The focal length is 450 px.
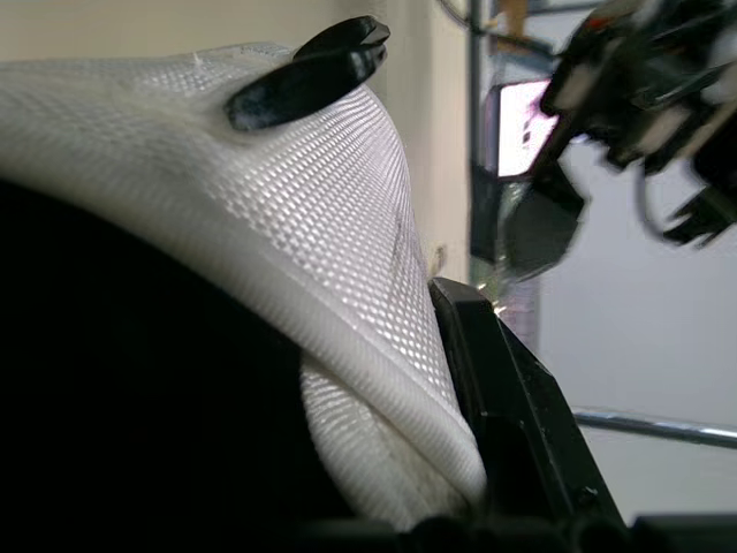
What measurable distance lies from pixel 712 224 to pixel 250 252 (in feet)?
0.680

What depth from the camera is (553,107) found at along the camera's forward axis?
19.2 cm

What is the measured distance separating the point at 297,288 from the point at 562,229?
152 mm

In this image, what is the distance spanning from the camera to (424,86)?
18.34 inches

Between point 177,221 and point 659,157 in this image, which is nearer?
point 177,221

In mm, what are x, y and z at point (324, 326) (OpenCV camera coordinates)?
(-6, 7, 62)

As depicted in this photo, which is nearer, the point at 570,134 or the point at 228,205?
the point at 228,205

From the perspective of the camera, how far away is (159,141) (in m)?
0.061

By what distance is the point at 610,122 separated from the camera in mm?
177

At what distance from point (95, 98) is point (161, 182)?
0.053 feet

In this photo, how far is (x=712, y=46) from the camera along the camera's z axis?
0.511ft

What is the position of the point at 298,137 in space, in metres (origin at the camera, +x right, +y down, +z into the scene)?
(-0.011, -0.022, 0.070)

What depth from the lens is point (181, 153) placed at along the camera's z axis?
6.2 cm

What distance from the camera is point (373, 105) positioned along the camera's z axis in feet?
0.319

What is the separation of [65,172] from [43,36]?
2.93 inches

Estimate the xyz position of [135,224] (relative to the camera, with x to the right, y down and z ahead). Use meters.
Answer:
(-0.032, -0.007, 0.060)

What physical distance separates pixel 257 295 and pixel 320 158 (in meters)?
0.023

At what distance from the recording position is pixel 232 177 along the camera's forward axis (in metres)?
0.064

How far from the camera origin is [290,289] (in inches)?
2.51

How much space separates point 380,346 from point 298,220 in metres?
0.023
